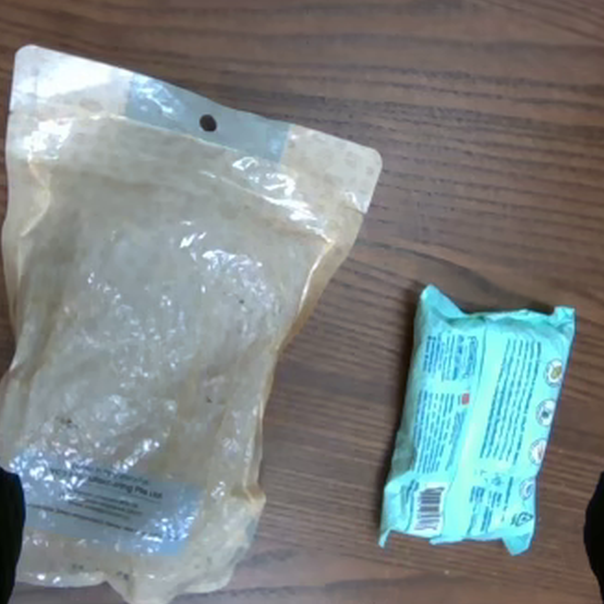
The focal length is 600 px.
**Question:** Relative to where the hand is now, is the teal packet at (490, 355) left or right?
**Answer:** right

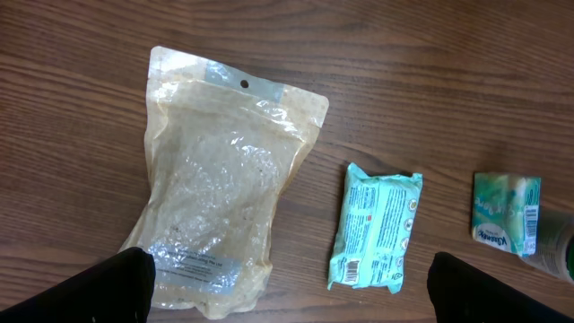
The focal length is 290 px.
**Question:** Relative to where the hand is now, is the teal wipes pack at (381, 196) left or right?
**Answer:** right

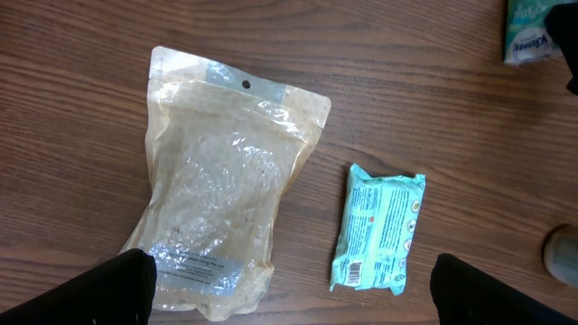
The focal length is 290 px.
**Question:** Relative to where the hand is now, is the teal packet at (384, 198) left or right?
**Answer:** right

